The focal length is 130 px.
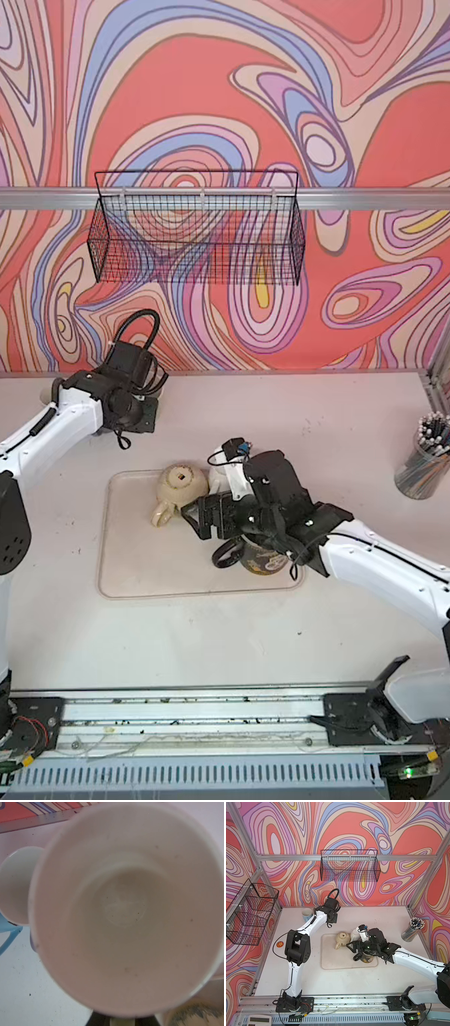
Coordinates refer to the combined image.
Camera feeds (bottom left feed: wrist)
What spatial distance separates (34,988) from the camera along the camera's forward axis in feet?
0.764

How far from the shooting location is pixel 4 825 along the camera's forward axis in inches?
11.25

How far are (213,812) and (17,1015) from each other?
1.592ft

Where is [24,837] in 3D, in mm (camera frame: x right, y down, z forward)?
(-172, -143, 261)

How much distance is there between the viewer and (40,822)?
27.4 cm

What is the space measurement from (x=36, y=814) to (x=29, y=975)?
0.302 m

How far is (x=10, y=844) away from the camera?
0.867 feet

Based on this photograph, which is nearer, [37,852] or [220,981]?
[37,852]

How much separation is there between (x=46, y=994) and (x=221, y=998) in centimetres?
28.6

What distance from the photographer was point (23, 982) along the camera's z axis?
0.777 ft

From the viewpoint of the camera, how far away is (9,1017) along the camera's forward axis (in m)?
0.236

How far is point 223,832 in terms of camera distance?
0.204 metres

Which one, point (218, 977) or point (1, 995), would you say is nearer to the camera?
point (218, 977)

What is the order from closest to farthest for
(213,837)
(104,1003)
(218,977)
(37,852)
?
(104,1003) < (37,852) < (218,977) < (213,837)

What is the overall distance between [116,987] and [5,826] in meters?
0.381

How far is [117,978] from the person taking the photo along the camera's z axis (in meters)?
0.076

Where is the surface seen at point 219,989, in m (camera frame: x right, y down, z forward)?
(0.169, 0.111, 0.186)
